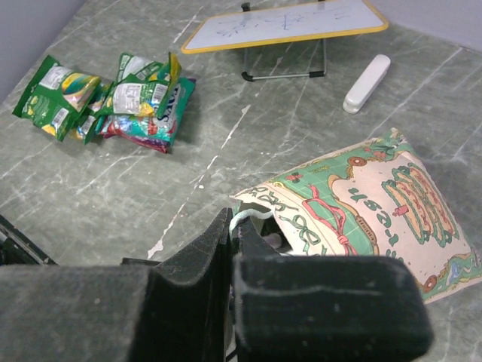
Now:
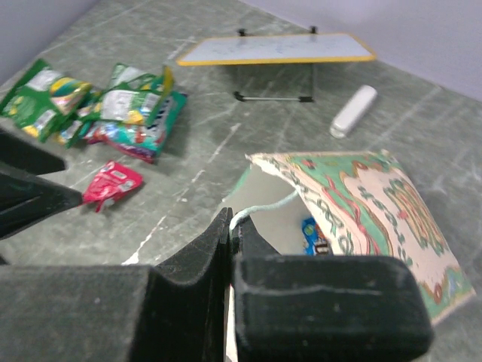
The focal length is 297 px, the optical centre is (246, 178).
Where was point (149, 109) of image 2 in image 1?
[158, 101]
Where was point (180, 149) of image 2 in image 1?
[193, 136]
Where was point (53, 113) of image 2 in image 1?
[67, 111]
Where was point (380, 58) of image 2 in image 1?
[396, 21]
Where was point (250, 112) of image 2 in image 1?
[260, 93]
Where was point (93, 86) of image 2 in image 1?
[102, 78]
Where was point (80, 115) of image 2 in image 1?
[93, 110]
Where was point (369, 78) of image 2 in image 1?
[383, 44]
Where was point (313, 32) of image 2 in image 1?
[320, 0]
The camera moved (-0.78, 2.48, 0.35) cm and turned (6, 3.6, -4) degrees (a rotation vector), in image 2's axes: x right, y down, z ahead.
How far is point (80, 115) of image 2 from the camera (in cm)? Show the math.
Same point in image 1: (93, 110)
Lens distortion: small
Corrected for the turn = (93, 110) rotated by (-6, -3.6, 4) degrees = (76, 129)
Disparity in y = 129 - 115 = 14 px
Pixels from centre = 129 - 178 = -49 px
Depth = (focal length × move down - pixels from centre × move ahead) / disparity = (297 × 2.48 - (-49) × 0.35) / 14 = (736.56 - (-17.15)) / 14 = 753.71 / 14 = 53.8 cm
